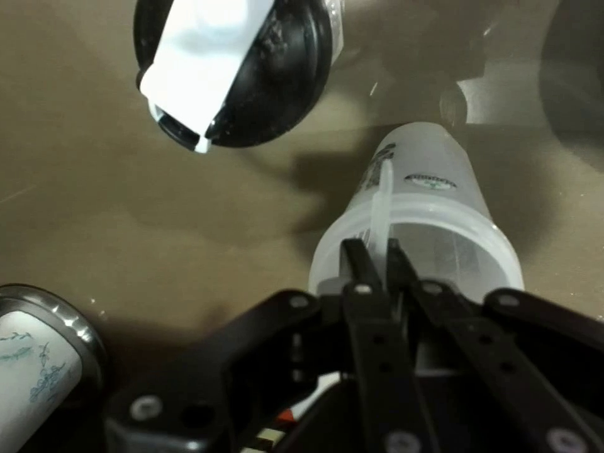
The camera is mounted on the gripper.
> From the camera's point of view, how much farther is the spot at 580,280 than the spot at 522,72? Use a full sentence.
Along the depth axis, the spot at 580,280 lies beyond the spot at 522,72 by 56 mm.
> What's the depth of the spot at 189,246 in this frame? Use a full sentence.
The depth at the spot at 189,246 is 454 mm.
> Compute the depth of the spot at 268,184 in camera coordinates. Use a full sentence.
By my estimate, the spot at 268,184 is 399 mm from the camera.
